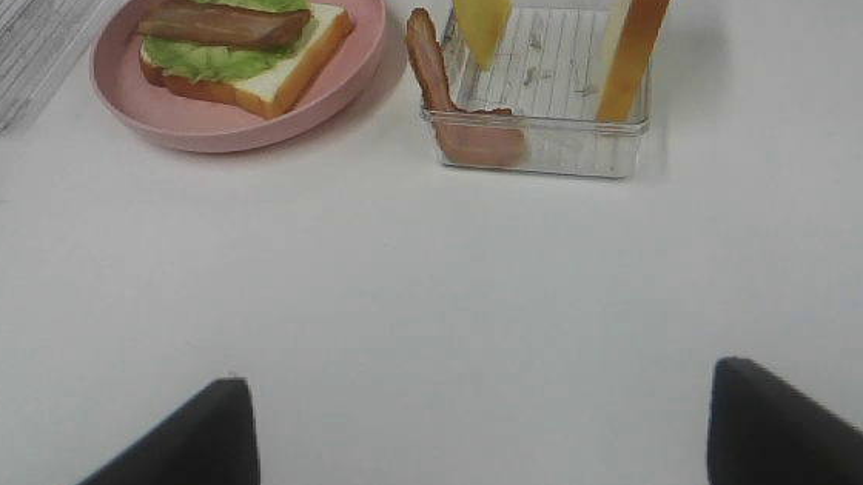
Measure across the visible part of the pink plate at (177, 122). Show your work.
Physical size ≈ 19.9 cm
Opposite edges: (95, 84), (385, 19)
Apparent size = √((385 - 95)² + (84 - 19)²) = 297 px
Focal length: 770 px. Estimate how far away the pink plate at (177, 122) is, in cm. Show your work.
Depth = focal length · physical size / apparent size = 770 · 19.9 / 297 = 51.6 cm
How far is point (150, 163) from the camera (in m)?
0.502
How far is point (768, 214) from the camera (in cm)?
44.2
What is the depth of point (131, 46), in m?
0.560
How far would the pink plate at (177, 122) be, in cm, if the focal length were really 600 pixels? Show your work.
Depth = focal length · physical size / apparent size = 600 · 19.9 / 297 = 40.2 cm
